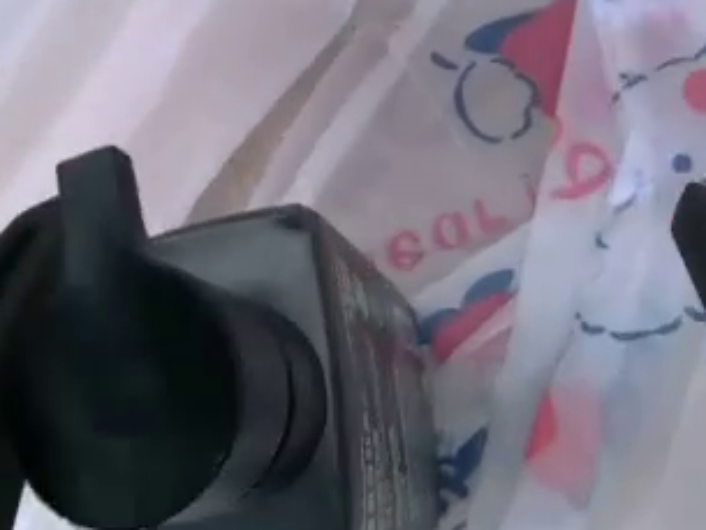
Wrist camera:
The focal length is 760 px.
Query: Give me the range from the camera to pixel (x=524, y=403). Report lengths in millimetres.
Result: 192 mm.
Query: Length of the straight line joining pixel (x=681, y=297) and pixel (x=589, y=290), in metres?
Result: 0.022 m.
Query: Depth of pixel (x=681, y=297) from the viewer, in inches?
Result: 6.9 in.
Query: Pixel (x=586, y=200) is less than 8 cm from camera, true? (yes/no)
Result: No.
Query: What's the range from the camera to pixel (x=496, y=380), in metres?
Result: 0.199 m.
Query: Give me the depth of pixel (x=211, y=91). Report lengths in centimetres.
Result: 22.3 cm.
